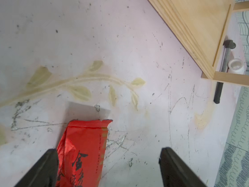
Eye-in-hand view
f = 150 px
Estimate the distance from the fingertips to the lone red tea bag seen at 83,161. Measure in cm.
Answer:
Close to 5.9 centimetres.
